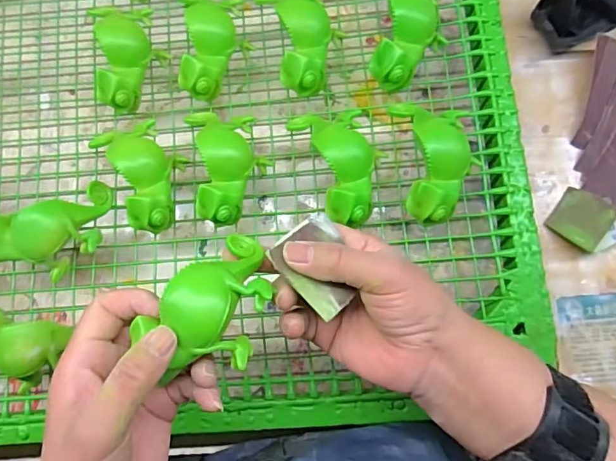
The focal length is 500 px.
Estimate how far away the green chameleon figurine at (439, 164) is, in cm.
36.7
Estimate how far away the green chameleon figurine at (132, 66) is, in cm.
40.4
